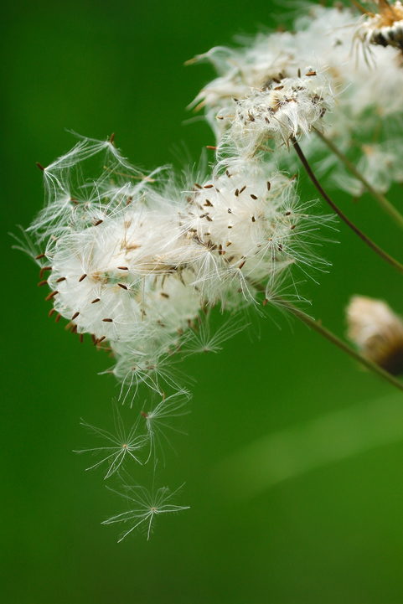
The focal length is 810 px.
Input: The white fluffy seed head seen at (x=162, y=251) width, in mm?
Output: 43 millimetres.
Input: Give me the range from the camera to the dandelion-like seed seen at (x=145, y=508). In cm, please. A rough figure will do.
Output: 13 centimetres.
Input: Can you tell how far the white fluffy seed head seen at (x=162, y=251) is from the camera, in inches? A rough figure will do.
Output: 5 inches.
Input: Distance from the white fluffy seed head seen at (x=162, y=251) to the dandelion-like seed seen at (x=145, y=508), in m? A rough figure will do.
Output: 0.04 metres.
